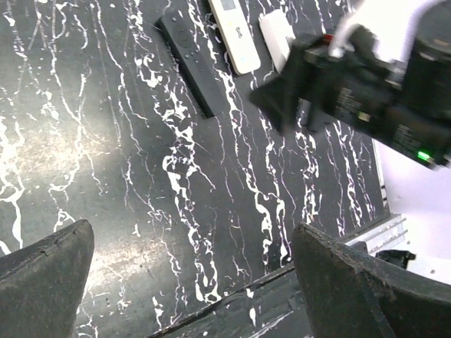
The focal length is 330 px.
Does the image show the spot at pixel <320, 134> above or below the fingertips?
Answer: above
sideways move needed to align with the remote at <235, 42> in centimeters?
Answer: 6.0 right
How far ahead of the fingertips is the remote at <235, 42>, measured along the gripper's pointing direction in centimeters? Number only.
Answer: 40.3
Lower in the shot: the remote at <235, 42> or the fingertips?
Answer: the fingertips
